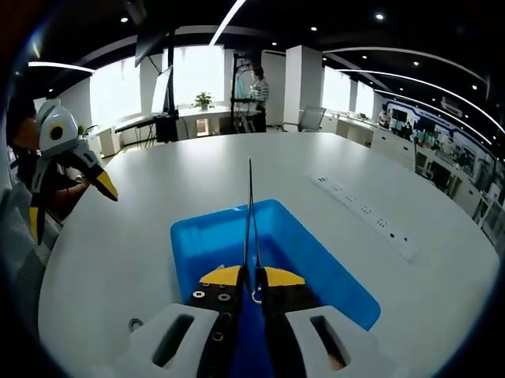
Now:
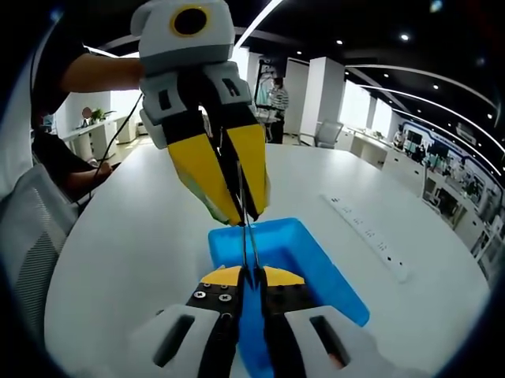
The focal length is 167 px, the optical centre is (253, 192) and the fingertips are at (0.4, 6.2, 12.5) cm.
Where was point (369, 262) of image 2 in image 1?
[370, 241]
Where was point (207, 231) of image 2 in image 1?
[171, 224]
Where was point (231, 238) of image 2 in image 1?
[200, 229]
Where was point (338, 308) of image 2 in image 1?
[339, 308]
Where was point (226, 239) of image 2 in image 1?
[193, 231]
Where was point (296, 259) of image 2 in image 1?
[282, 249]
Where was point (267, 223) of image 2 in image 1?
[240, 208]
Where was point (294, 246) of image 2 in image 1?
[277, 233]
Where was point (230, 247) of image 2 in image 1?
[201, 241]
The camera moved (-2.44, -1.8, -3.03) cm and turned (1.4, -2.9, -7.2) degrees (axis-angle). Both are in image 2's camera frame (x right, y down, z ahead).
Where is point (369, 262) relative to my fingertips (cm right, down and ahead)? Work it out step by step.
In image 1: (370, 241)
Lens distortion: too large to triangulate
Depth: about 21.5 cm
Right of the camera: about 19.8 cm
Down from the camera: about 11.9 cm
From the fingertips = (right, down, depth) - fingertips = (19.8, 11.9, 21.5) - (0.4, 6.2, 12.5) = (19.4, 5.7, 9.0) cm
Would the fingertips close on that exact spot? no
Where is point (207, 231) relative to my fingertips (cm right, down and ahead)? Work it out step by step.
In image 1: (171, 224)
Lens distortion: too large to triangulate
Depth: about 25.3 cm
Right of the camera: about -7.2 cm
Down from the camera: about 6.1 cm
From the fingertips = (right, down, depth) - fingertips = (-7.2, 6.1, 25.3) - (0.4, 6.2, 12.5) = (-7.6, -0.1, 12.8) cm
Would the fingertips close on that exact spot? no
